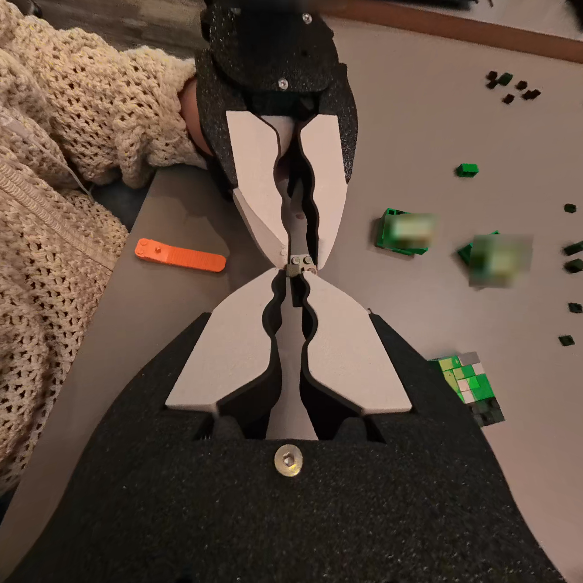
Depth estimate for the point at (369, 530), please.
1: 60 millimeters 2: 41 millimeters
2
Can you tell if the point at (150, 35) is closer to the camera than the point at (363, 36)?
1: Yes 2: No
2
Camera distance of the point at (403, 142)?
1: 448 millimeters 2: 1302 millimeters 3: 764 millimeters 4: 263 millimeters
4
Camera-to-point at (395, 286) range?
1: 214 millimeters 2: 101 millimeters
1
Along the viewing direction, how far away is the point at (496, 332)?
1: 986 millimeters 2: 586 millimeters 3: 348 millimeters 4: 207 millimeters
4
